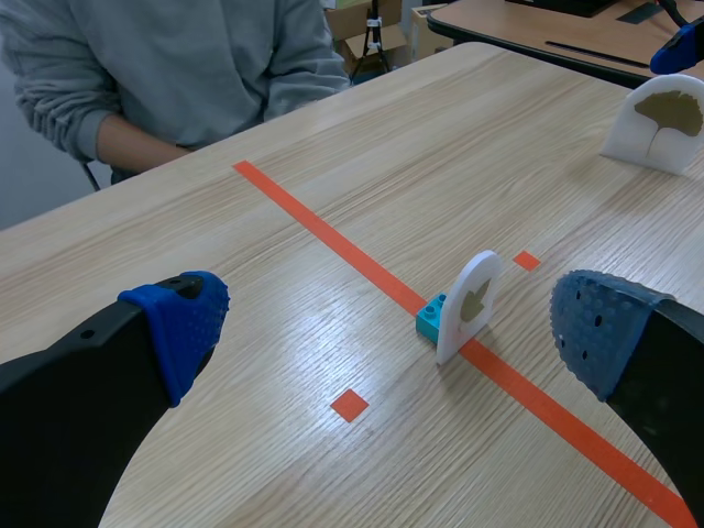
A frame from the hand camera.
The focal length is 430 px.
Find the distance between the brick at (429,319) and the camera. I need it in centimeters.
33.4 centimeters

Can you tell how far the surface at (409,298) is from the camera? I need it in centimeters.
37.5 centimeters

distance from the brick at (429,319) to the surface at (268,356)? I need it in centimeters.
12.8 centimeters

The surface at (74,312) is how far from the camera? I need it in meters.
0.373 meters

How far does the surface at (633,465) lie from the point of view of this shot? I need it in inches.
10.9 inches

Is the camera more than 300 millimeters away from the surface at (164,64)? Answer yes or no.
yes

